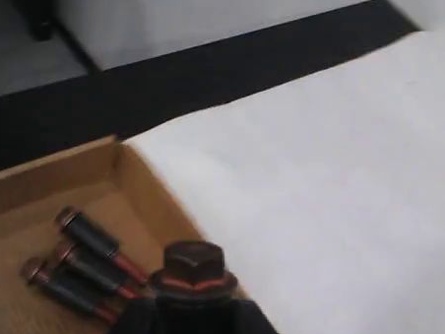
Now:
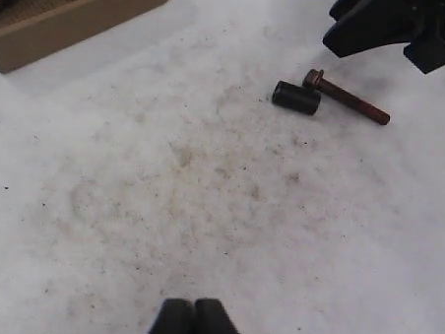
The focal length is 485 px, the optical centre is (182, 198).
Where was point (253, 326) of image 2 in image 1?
out of view
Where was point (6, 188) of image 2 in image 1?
out of view
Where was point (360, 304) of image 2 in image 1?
out of view
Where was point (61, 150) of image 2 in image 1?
out of view
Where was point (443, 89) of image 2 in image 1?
out of view
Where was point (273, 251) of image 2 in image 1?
out of view
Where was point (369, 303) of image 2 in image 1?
out of view
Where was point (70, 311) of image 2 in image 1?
out of view
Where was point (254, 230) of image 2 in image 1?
out of view
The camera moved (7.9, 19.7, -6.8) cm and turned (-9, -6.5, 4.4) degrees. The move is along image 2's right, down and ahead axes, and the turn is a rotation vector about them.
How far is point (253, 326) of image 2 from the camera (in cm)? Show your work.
In image 1: out of view, so can't triangulate
Depth by eye ≈ 31.0 cm
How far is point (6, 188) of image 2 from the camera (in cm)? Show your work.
In image 1: out of view, so can't triangulate
Depth by eye ≈ 31.8 cm
